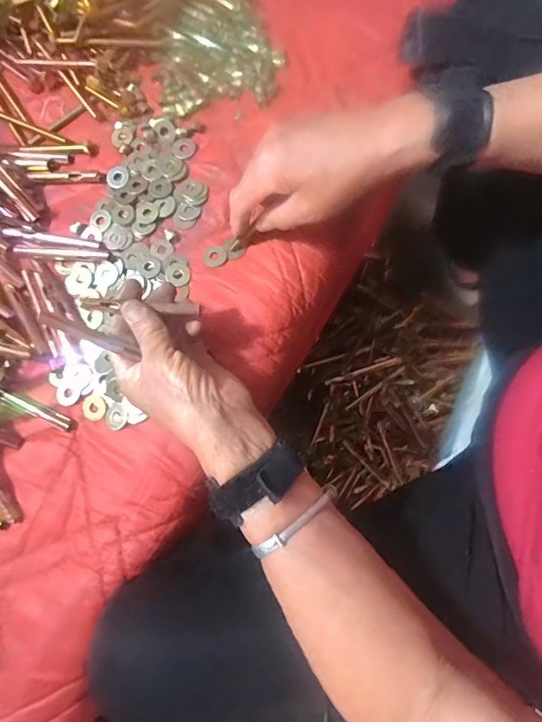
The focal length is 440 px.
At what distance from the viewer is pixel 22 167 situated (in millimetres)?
421

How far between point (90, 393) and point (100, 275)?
10.6 cm

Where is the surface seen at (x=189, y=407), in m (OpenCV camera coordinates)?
(-0.052, 0.029, 0.279)

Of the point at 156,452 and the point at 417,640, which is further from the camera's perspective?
the point at 156,452

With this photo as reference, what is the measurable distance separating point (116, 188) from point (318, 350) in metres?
0.331

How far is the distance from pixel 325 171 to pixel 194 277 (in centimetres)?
14.9

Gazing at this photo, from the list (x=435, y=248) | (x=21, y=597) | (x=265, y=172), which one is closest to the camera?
(x=265, y=172)

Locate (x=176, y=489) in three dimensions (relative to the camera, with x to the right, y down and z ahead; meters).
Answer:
(-0.076, 0.103, 0.355)

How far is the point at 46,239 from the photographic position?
39.8cm

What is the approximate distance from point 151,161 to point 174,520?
32.5cm

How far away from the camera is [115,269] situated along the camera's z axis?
393 mm

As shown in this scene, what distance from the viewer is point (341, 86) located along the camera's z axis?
42.1cm

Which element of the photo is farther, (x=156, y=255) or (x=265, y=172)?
(x=156, y=255)

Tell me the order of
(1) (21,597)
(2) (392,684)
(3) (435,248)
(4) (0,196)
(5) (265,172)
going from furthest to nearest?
(3) (435,248) → (4) (0,196) → (1) (21,597) → (5) (265,172) → (2) (392,684)

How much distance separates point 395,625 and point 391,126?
30.9 cm

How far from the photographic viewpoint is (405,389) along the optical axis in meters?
0.635

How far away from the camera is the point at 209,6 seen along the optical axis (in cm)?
44.3

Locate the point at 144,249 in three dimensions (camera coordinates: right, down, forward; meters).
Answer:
(-0.115, -0.102, 0.401)

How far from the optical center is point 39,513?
1.176ft

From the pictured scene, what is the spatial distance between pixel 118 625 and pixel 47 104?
1.582 feet

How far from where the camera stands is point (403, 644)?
25.5 cm

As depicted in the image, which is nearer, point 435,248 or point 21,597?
point 21,597

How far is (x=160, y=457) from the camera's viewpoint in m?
0.358
